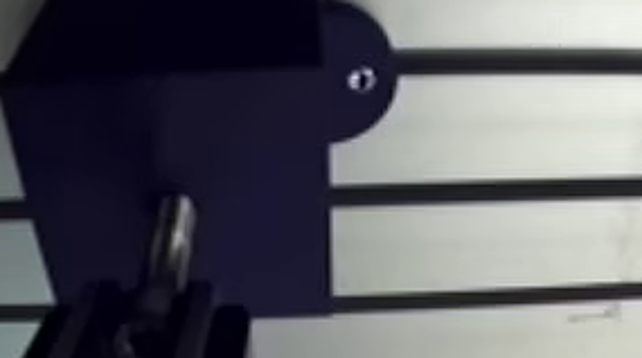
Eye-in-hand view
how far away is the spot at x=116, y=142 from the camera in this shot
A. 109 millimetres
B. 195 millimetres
B

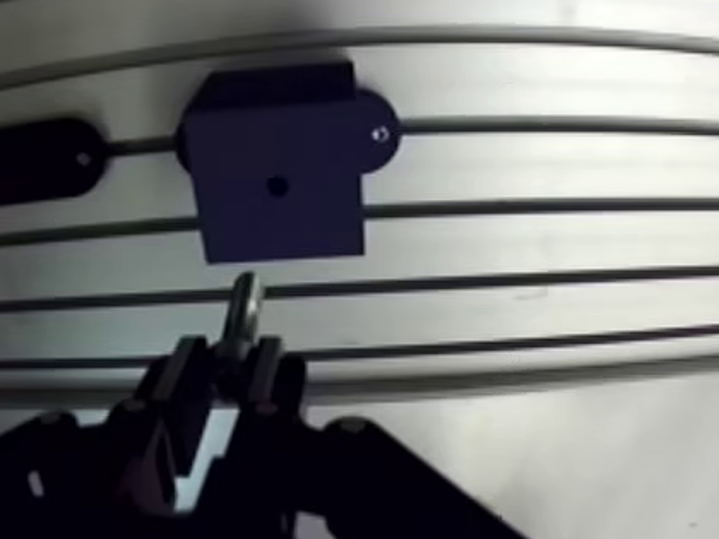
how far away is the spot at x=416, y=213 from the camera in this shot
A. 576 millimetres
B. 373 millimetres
B

